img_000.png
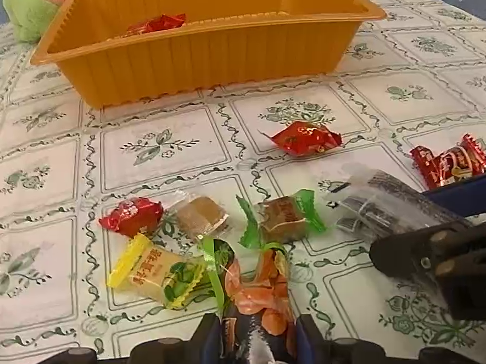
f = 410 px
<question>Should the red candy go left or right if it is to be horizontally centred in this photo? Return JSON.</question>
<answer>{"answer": "left"}</answer>
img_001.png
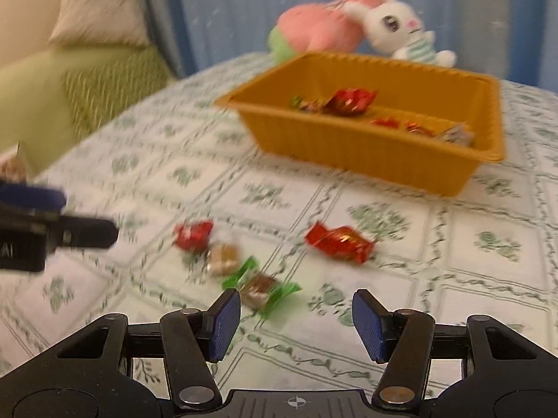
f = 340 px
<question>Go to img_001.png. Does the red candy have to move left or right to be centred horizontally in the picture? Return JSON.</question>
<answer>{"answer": "right"}</answer>
